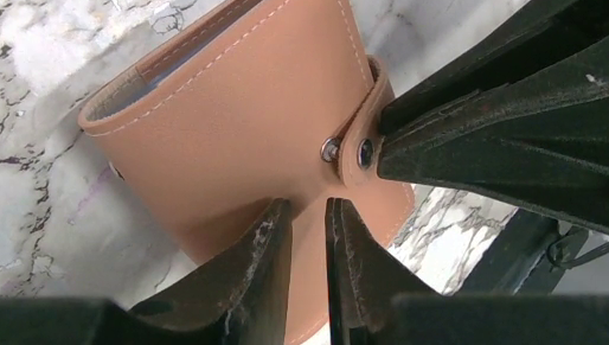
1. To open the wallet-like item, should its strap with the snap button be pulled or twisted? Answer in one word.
Pulled
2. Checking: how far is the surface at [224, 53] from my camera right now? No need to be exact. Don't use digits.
five inches
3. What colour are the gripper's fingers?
Black
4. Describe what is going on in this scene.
A tan, leather-like wallet or pouch with pale stitching lies on a white marble-patterned surface with dark veins. Black gripper fingers reach in from the right and the bottom of the view, with one close to the strap and its snap button.
